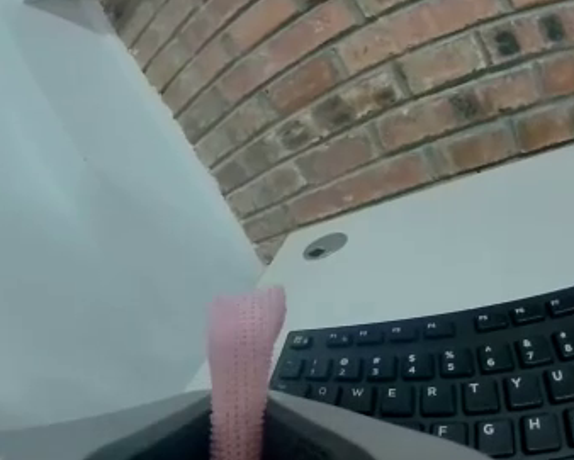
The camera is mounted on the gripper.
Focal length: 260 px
How far would I have to move to get from the spot at <454, 196> to the pink cloth at pixel <240, 401> in a straight line (inches)? Answer: Approximately 13.9 inches.
How far would I have to move to get from the spot at <90, 367> to the spot at <153, 80> in a straight line (inches)? Answer: Approximately 20.3 inches.
How far would I have to move to get from the spot at <391, 128> to the spot at <189, 109> in a straight line (inches)? Answer: Approximately 13.5 inches.
How far would I have to move to get from the spot at <45, 262> to the spot at <85, 297> in a straight line (inches)? Answer: Approximately 2.9 inches.
